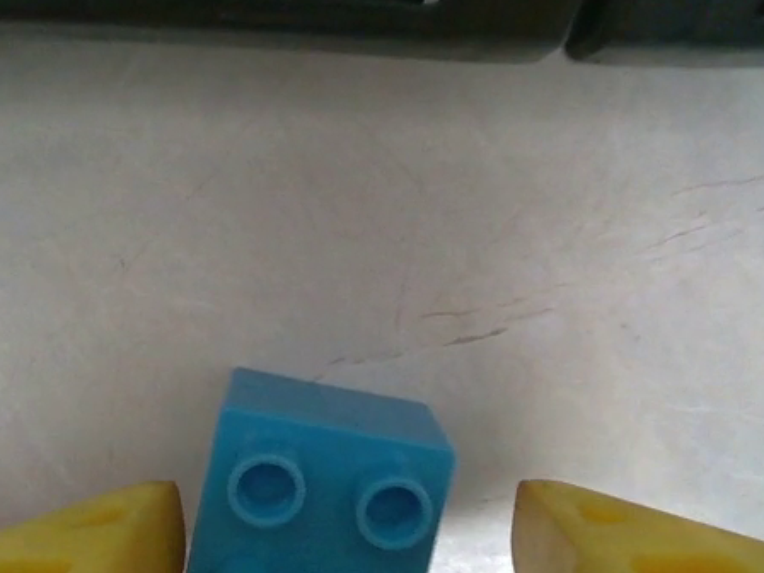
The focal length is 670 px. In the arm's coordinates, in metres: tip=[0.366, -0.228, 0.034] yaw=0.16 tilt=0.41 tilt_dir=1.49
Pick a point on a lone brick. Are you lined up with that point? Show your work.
Lone brick: at (318, 485)
Going straight down, the gripper lands at: (347, 518)
Error right in the picture ~ -0.005 m
Error up in the picture ~ 0.008 m
Picture right, in the arm's axes = (cos(yaw), sin(yaw)) = (cos(0.16), sin(0.16)) = (0.987, 0.159)
Picture up, in the arm's axes = (-sin(yaw), cos(yaw)) = (-0.159, 0.987)
Move = error right * picture right + error up * picture up = -0.005 * (0.987, 0.159) + 0.008 * (-0.159, 0.987) = (-0.006, 0.007) m
Target = tip + move = (0.366, -0.228) + (-0.006, 0.007) = (0.360, -0.221) m
Distance to move = sqrt((-0.006)**2 + 0.007**2) = 0.009 m
Lined up (within 0.02 m)? 0.009 < 0.02, so yes
